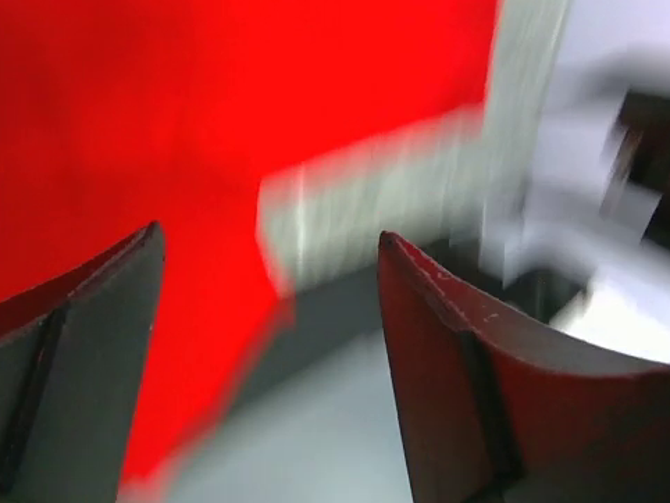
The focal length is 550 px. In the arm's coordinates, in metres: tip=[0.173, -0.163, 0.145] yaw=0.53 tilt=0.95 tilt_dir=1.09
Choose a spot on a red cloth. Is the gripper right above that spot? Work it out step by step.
Red cloth: at (106, 34)
Where the gripper would land: (33, 127)
Offset right in the picture ≈ 0.038 m
Offset up in the picture ≈ 0.035 m
Picture right, in the arm's axes = (cos(yaw), sin(yaw)) = (cos(0.53), sin(0.53)) = (0.863, 0.506)
Picture up, in the arm's axes = (-sin(yaw), cos(yaw)) = (-0.506, 0.863)
Move = offset right × picture right + offset up × picture up = 0.038 × (0.863, 0.506) + 0.035 × (-0.506, 0.863) = (0.015, 0.049) m
New position = tip + move = (0.173, -0.163) + (0.015, 0.049) = (0.188, -0.114) m
Length of the move = √(0.015² + 0.049²) = 0.051 m
Lined up (within 0.02 m)? 0.051 ≥ 0.02, so no
